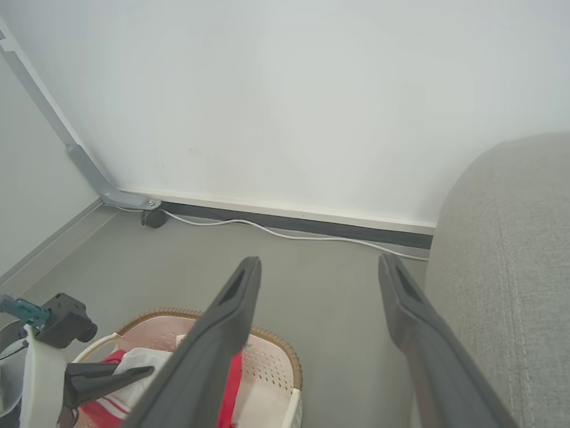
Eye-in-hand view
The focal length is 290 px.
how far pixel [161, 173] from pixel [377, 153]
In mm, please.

Roughly 614 millimeters

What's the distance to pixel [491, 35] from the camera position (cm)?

Roughly 38 centimeters

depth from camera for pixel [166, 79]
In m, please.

Roughly 0.66 meters

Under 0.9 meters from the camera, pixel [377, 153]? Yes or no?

Yes

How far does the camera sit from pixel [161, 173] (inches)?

Roughly 35 inches

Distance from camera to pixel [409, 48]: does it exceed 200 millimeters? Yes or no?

Yes

